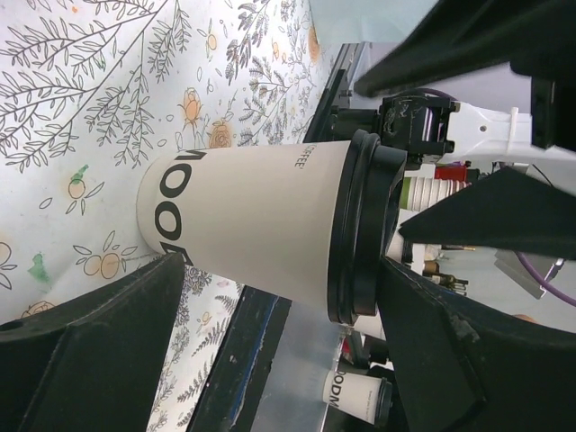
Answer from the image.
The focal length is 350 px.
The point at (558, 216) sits 16.5cm from the camera.
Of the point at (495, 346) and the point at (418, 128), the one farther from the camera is the point at (418, 128).
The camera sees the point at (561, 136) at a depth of 17.7cm.
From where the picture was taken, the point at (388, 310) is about 12.8cm away.
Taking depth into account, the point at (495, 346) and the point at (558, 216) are 13.8cm apart.
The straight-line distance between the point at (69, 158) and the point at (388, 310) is 14.1cm.
